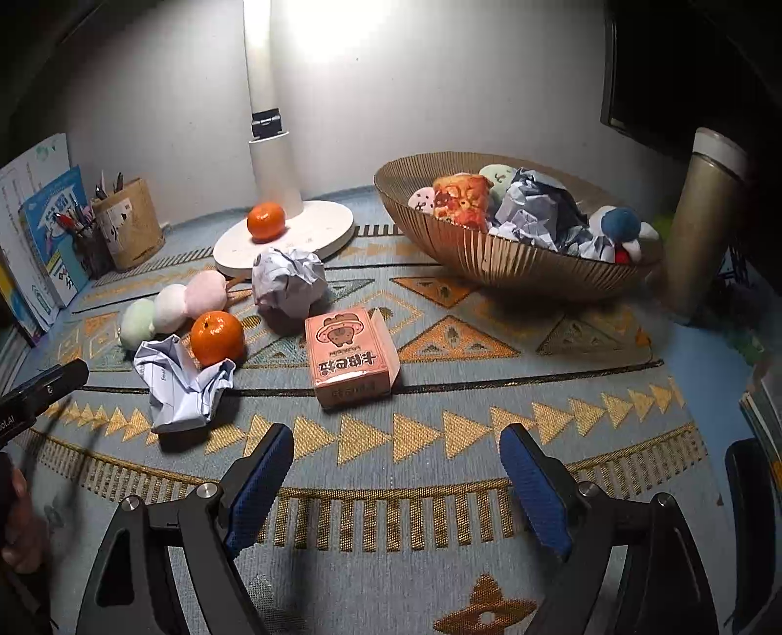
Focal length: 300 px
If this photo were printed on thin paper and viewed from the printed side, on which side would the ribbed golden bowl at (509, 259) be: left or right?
Right.
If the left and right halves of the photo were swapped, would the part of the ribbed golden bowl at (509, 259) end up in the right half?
No.
